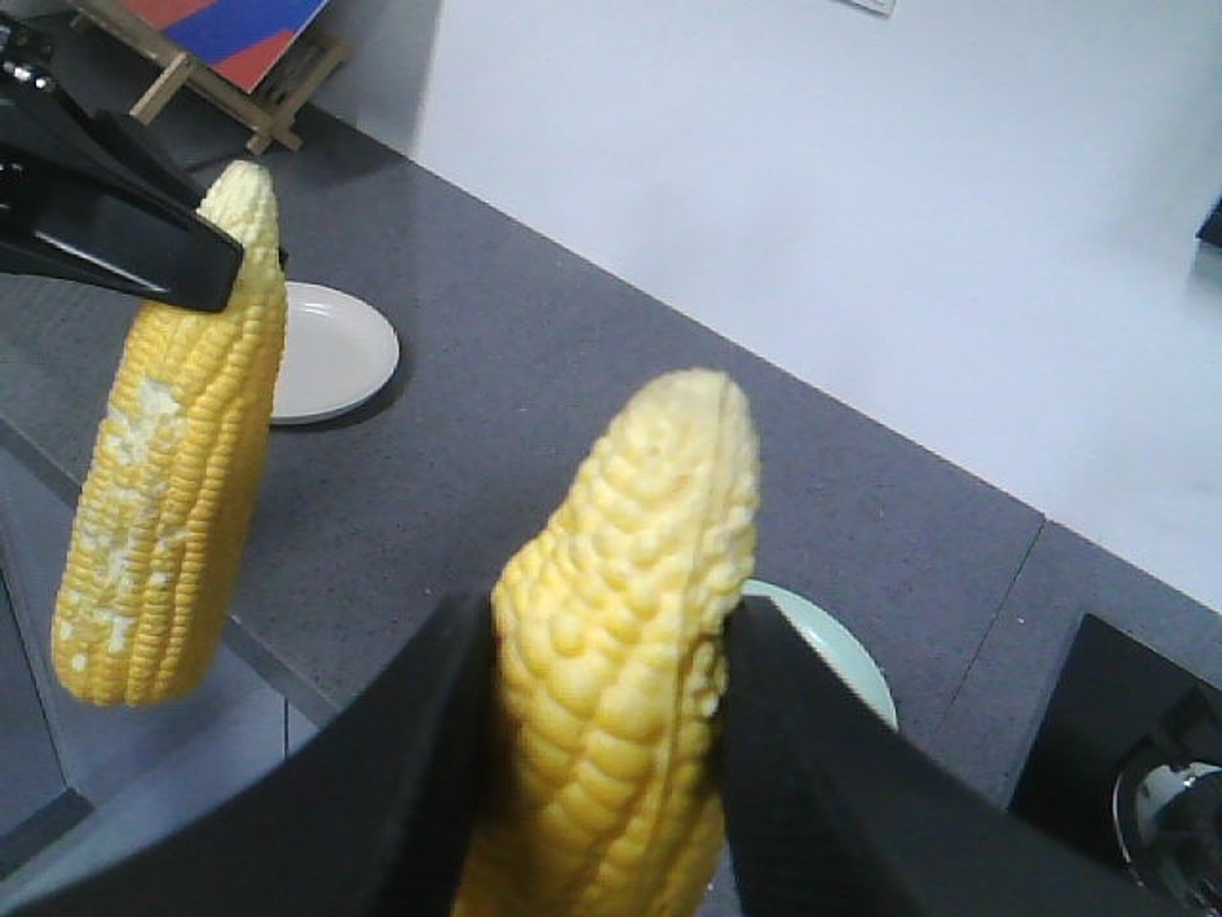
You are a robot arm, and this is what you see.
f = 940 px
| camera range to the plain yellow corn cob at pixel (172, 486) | 29 cm. |
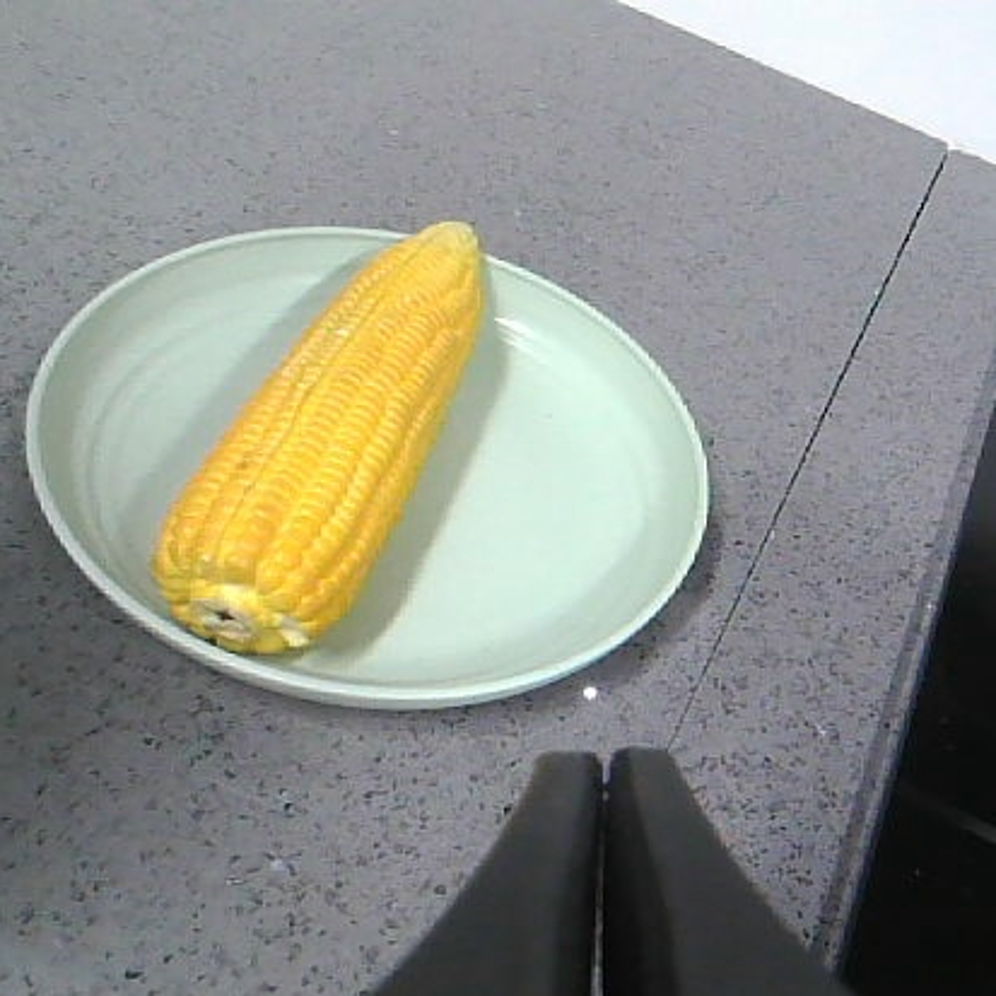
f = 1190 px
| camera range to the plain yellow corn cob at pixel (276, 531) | 30 cm. |
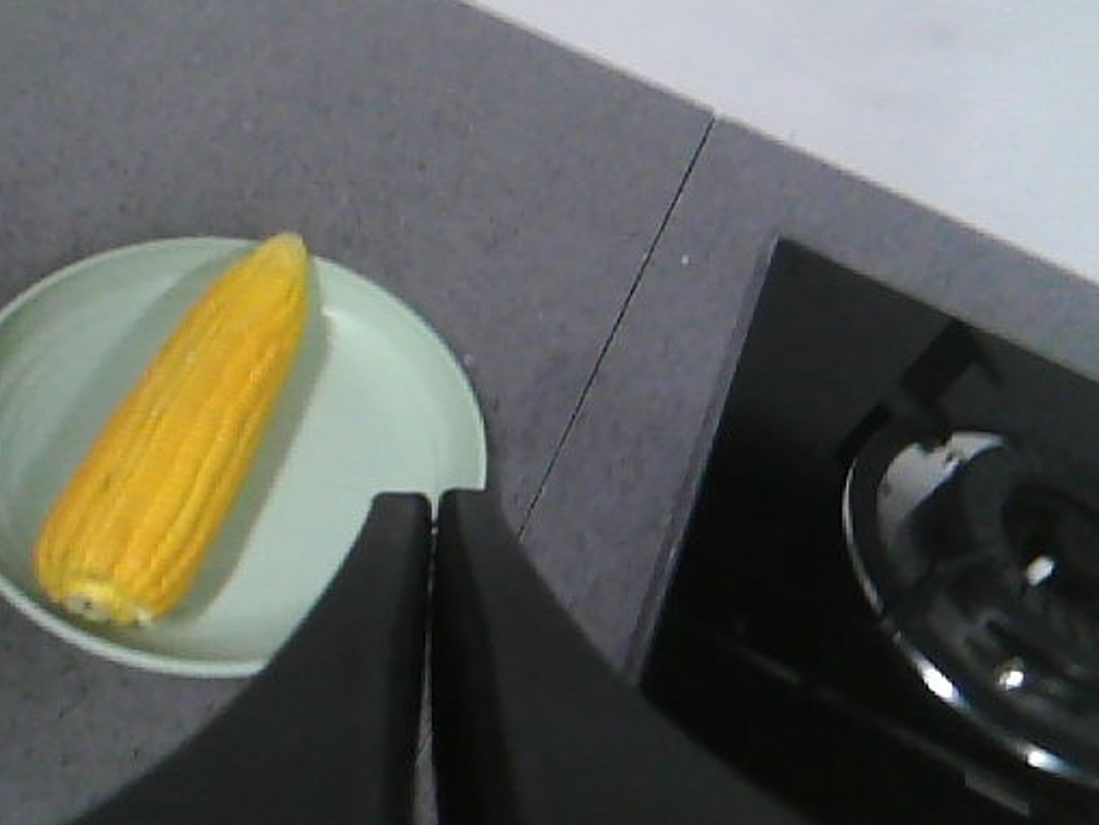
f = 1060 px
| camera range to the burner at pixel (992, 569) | 42 cm. |
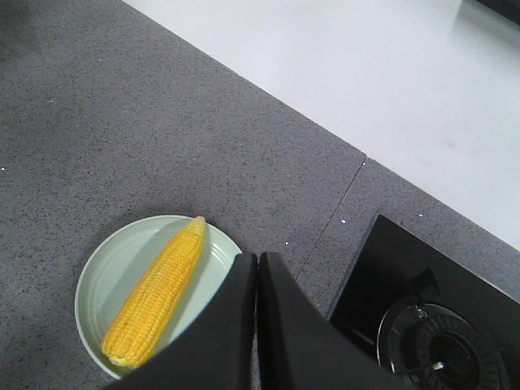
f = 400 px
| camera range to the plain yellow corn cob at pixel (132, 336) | 40 cm. |
